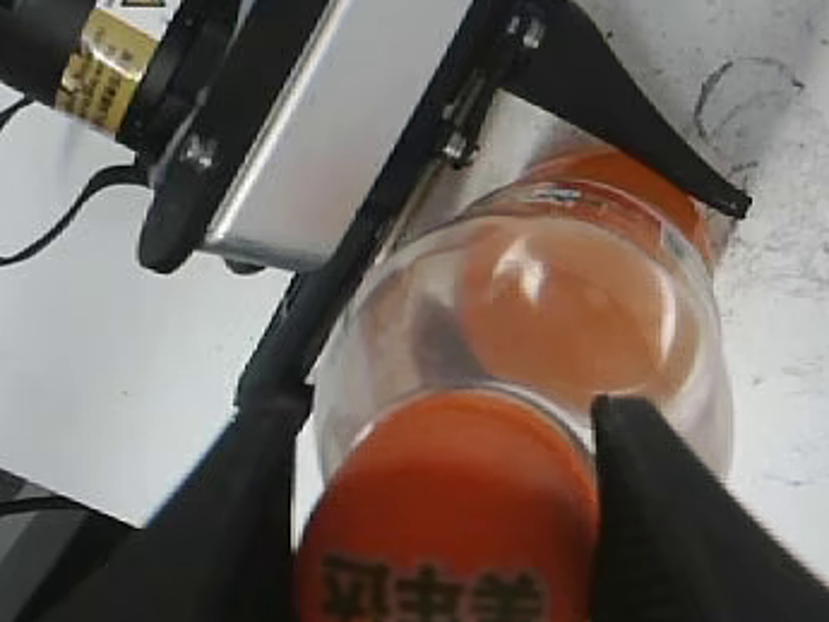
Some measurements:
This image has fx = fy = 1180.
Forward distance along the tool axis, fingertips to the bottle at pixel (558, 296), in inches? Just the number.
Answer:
1.5
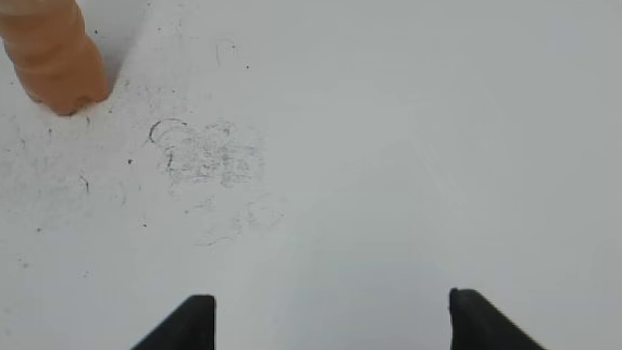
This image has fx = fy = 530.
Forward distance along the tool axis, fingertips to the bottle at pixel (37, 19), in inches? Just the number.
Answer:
10.3
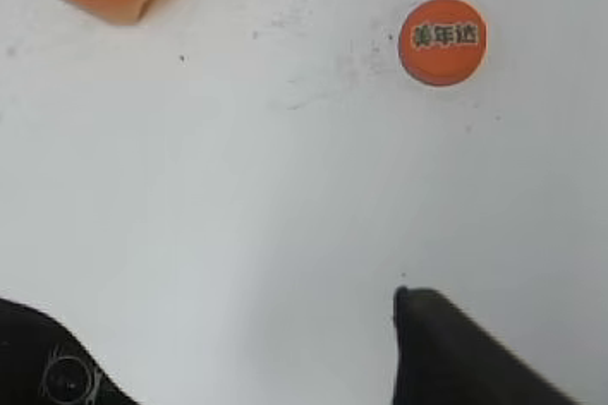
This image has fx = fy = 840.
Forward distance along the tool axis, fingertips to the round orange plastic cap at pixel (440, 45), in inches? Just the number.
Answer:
7.1
